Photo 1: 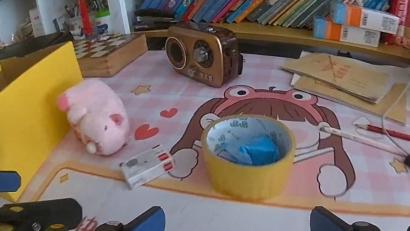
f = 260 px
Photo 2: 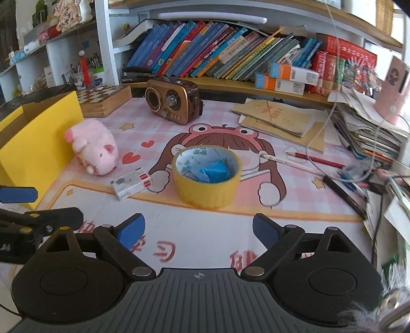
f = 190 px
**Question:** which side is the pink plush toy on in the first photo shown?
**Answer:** left

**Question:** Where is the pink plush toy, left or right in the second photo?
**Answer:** left

